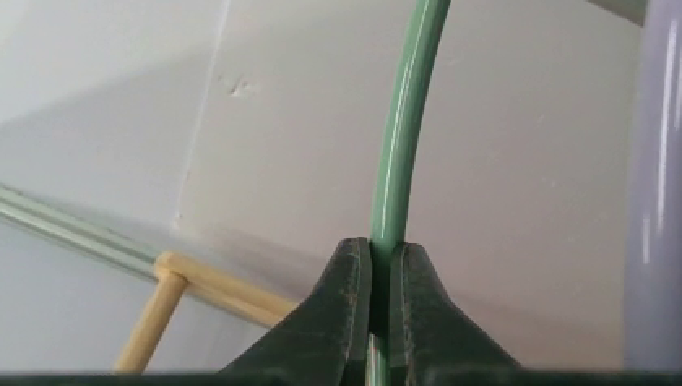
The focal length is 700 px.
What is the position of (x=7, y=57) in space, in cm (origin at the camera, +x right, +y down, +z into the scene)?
(-31.0, -12.7, 67.6)

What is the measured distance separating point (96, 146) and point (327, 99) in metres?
0.292

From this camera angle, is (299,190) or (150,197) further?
(150,197)

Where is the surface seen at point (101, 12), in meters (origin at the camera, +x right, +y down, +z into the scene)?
(-0.195, -0.149, 0.587)

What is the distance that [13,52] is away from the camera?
0.667 m

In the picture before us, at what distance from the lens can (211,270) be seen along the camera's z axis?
768 millimetres

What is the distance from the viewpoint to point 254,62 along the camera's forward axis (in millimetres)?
572

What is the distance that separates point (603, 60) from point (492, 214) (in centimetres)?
20.2

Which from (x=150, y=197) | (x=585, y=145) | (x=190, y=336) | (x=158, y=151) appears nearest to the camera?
(x=585, y=145)

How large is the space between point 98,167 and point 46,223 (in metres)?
0.142

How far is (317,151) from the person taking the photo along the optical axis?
63.6 cm

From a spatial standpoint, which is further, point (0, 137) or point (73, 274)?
point (73, 274)

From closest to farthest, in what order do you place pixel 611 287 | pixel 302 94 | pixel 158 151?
pixel 302 94 → pixel 611 287 → pixel 158 151

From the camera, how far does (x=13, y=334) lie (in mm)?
809

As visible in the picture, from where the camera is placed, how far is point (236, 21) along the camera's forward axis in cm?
54.4

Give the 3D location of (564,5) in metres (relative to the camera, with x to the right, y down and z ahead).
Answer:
(0.144, -0.120, 0.438)

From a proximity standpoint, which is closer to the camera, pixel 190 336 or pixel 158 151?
pixel 158 151

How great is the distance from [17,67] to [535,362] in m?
0.628

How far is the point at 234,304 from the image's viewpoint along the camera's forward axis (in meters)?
0.771

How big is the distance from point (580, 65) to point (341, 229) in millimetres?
320

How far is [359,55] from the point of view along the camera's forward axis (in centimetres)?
52.9

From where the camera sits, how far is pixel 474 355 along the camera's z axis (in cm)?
8.5

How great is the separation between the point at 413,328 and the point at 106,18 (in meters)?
0.559
